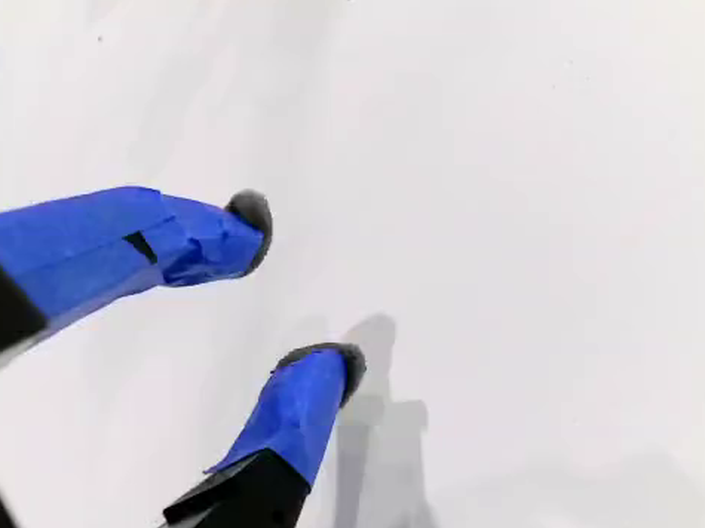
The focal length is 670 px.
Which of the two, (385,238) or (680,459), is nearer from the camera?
(680,459)

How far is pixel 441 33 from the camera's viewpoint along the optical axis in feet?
0.563

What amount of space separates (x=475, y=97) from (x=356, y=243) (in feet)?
0.153

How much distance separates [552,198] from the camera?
0.445 feet

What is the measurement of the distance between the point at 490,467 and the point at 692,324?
0.047 metres

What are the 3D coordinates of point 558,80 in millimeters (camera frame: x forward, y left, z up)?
(142, -44, 39)

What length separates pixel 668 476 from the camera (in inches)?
4.23

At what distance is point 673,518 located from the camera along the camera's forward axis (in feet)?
0.346

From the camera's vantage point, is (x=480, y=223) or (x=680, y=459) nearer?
(x=680, y=459)

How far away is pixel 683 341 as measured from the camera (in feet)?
0.364

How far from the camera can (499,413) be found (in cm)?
13.2

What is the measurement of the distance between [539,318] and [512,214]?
0.024m

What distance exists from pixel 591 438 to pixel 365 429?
0.181 feet

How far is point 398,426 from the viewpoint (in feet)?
0.488

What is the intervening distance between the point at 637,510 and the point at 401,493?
0.051 m

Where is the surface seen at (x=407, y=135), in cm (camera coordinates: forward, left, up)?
(17.1, -1.4, 3.3)

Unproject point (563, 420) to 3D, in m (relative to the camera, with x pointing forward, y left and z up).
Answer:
(0.122, -0.039, -0.029)

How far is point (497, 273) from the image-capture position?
0.140 metres

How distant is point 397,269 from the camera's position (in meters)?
0.161

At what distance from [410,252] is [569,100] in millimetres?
49
